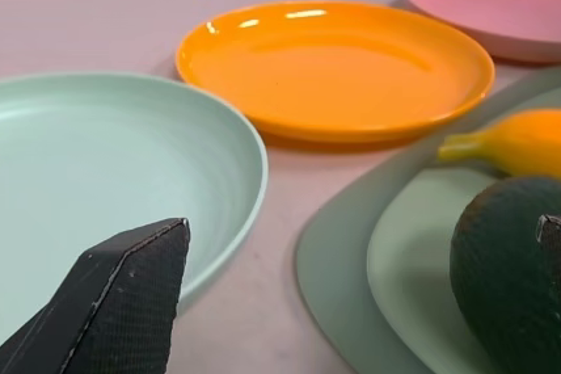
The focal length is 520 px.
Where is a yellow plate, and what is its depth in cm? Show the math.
Pixel: (387, 88)
Edge pixels: (180, 72), (493, 72)
Size in the image = 493 − 180 = 313 px
Physical size ≈ 17.5 cm
Distance from the camera = focal length × physical size ÷ size in the image = 520 × 17.5 ÷ 313 = 29.1 cm
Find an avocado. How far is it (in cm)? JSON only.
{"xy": [500, 276], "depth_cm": 13.4}
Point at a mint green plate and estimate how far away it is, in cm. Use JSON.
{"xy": [22, 171], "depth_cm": 23.5}
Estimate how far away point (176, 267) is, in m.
0.095
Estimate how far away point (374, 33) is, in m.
0.364
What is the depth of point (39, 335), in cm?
6.2
